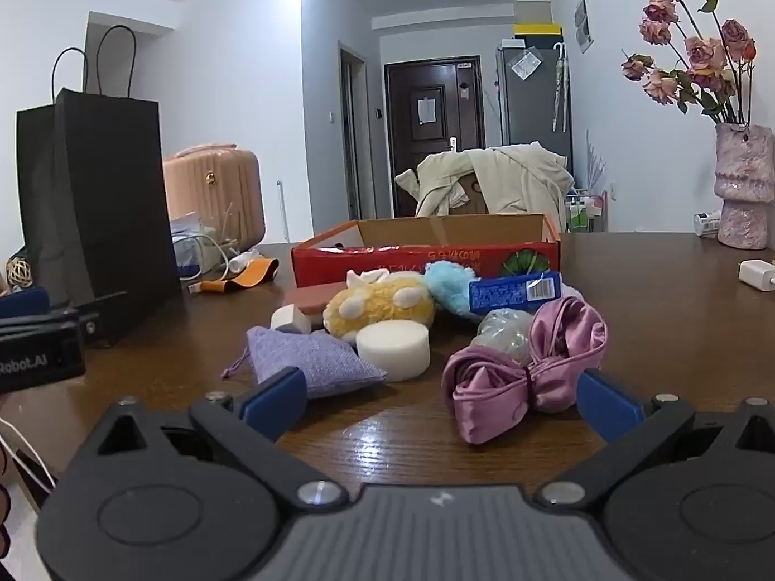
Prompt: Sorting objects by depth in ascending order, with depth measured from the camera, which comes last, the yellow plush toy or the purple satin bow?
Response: the yellow plush toy

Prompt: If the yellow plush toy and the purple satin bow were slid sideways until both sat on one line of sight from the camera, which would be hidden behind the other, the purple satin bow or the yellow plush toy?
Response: the yellow plush toy

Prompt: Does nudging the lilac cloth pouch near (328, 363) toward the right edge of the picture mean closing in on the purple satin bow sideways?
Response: yes

